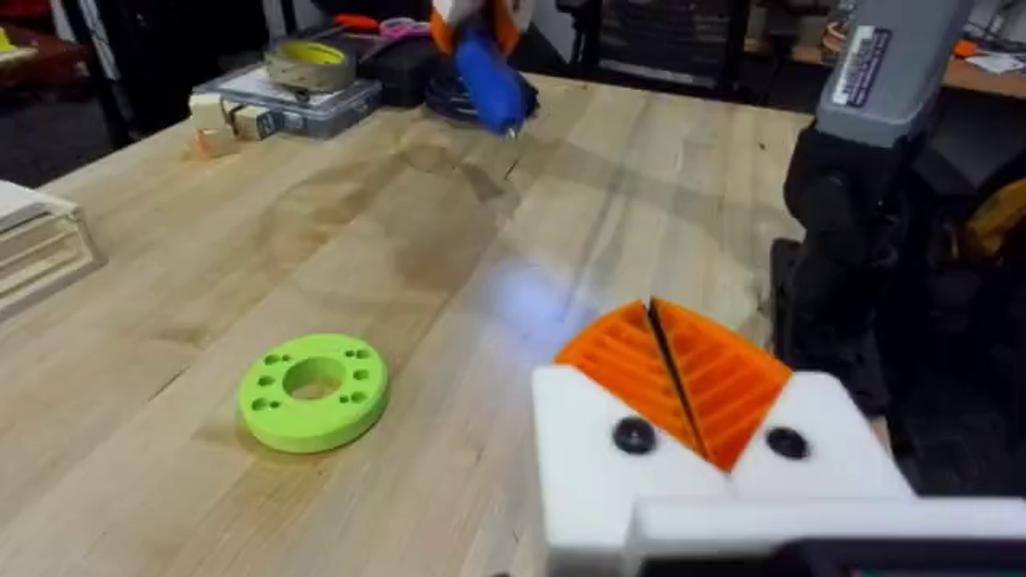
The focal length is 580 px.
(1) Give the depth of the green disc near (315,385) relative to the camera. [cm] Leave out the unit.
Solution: 38.2
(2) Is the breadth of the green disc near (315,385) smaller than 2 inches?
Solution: no
